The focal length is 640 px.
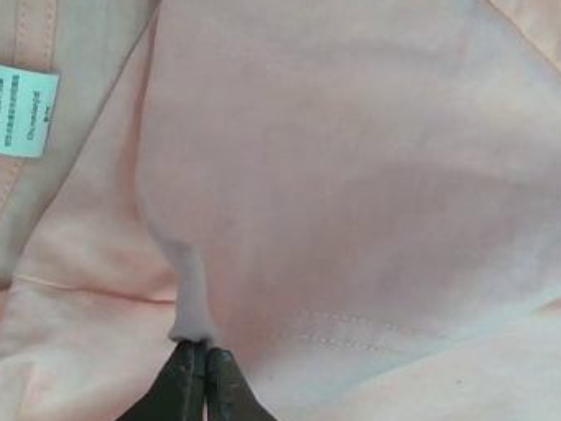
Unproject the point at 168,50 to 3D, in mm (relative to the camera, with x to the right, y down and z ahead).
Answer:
(-34, -48, 195)

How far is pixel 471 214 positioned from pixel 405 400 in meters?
0.078

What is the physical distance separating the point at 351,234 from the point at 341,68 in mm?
60

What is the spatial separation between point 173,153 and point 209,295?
0.166ft

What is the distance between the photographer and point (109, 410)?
21.3 cm

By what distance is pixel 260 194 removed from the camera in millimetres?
223

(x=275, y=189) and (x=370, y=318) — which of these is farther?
(x=370, y=318)

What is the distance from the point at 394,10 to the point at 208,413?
0.155 meters

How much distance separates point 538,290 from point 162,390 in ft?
0.614

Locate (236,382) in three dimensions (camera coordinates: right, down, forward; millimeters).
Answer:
(-8, 31, 112)

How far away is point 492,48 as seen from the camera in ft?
0.742

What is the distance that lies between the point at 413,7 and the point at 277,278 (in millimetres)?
100

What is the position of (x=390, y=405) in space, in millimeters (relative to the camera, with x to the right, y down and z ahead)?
(44, 78, 255)

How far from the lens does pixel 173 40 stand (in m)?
0.194

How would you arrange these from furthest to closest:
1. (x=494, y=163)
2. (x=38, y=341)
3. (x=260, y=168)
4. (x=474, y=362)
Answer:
(x=474, y=362) > (x=494, y=163) > (x=260, y=168) > (x=38, y=341)

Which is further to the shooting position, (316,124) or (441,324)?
(441,324)

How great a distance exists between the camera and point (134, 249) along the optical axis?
0.204m

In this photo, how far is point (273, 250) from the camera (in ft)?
0.755

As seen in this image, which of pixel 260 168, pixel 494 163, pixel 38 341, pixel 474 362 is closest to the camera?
pixel 38 341

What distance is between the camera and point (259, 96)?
0.211 meters

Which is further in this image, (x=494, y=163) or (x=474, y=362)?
(x=474, y=362)

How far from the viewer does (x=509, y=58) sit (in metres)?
0.229

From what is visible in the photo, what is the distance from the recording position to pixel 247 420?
9.3cm
